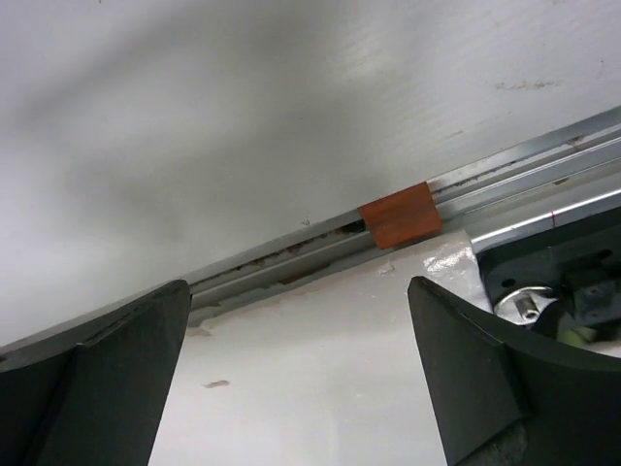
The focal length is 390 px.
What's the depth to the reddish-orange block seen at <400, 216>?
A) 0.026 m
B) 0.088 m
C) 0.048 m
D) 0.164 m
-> D
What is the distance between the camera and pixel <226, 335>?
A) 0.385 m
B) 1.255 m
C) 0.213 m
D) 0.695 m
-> C
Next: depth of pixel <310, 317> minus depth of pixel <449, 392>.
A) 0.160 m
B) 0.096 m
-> B
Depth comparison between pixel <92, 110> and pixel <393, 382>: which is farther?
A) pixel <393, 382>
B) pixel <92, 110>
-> A
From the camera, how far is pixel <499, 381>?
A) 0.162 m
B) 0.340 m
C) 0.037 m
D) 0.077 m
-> D
